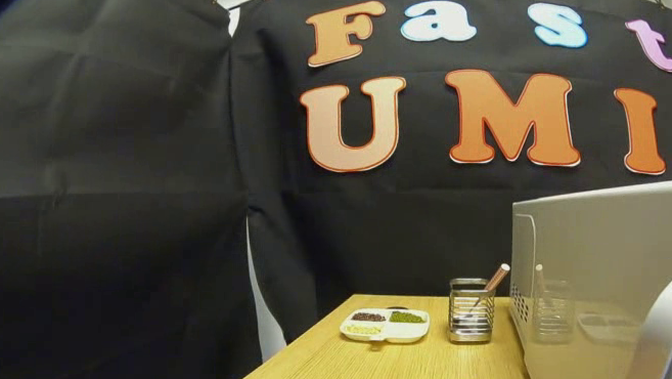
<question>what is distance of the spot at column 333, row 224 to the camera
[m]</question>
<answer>~0.966 m.</answer>
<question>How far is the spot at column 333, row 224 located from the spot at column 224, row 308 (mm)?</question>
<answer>~429 mm.</answer>
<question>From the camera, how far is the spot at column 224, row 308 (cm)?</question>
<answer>~84.7 cm.</answer>
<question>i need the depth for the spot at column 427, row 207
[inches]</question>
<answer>~34.5 in.</answer>
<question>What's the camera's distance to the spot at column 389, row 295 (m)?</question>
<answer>~0.852 m.</answer>
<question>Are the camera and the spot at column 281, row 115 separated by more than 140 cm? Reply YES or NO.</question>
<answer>NO.</answer>
